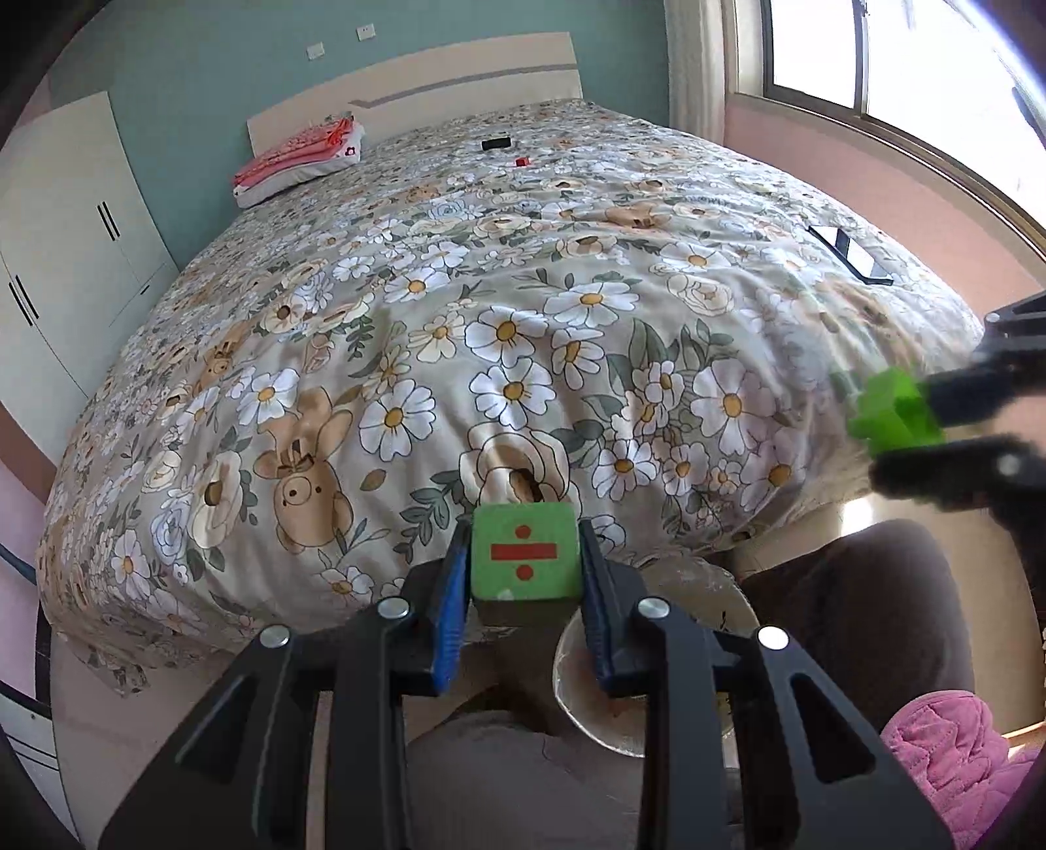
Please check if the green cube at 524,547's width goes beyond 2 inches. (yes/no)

No

